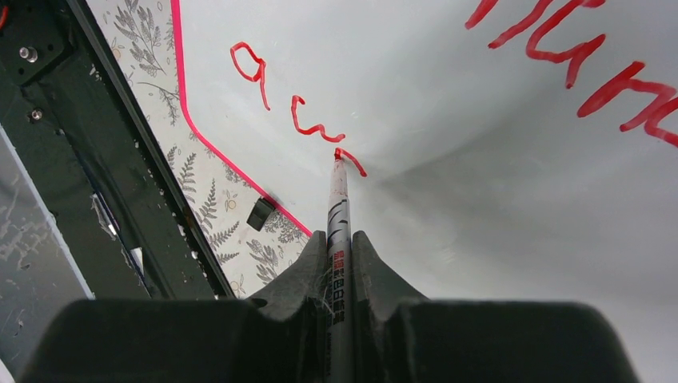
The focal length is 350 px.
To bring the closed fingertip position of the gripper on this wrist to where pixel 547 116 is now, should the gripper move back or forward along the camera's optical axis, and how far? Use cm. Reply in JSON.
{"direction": "back", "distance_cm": 2.7}

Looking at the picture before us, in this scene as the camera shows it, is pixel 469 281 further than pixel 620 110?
Yes

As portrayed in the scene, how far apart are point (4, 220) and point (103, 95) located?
0.567ft

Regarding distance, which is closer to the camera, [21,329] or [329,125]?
[329,125]

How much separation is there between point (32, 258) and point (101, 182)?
0.12 m

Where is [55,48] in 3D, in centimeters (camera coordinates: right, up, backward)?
(-26.2, 13.5, -31.3)

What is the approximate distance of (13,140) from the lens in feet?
1.10

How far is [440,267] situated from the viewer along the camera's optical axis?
20.7cm

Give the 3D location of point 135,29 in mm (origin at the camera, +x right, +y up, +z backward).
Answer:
(-184, 147, -304)

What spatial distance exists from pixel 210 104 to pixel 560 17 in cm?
20.6

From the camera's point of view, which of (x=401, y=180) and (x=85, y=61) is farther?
(x=85, y=61)

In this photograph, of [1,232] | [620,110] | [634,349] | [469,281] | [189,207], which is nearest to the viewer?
[620,110]

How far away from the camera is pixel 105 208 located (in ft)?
1.06

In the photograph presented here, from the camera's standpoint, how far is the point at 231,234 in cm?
30.4

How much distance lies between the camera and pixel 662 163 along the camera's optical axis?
0.360 feet

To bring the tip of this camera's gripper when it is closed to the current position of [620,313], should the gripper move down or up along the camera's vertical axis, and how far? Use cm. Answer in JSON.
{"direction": "down", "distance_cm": 3.4}

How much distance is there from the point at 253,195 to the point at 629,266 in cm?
25.0

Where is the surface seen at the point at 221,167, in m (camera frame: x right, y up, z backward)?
(-0.105, 0.024, -0.300)

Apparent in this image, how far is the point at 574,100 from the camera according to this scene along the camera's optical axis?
114 millimetres

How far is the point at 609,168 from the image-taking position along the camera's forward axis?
4.71 inches

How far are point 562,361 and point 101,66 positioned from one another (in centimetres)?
39.5

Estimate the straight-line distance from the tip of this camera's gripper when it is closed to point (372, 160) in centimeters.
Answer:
5.5

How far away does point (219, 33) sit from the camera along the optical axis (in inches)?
7.37

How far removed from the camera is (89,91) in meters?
0.32

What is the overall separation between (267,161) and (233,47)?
0.253 feet

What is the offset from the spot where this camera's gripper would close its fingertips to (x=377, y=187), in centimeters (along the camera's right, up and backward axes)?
(2.1, 2.3, -4.9)

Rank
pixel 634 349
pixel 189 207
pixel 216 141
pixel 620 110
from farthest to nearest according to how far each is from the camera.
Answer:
pixel 189 207 > pixel 216 141 > pixel 634 349 > pixel 620 110
